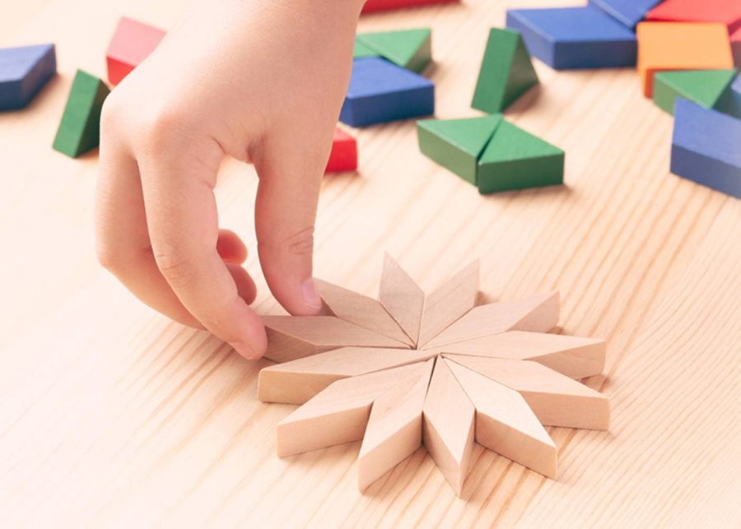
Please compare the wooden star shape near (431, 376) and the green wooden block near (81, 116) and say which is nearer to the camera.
That would be the wooden star shape.
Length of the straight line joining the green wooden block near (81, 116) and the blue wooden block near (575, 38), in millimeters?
Straight line: 163 mm.
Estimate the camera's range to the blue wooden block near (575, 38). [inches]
19.6 in, roughly.
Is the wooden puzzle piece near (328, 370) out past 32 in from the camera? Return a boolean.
False
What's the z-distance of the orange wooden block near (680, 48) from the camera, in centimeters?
About 48.7 cm.
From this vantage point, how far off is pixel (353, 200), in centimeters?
Estimated at 45.3 cm.
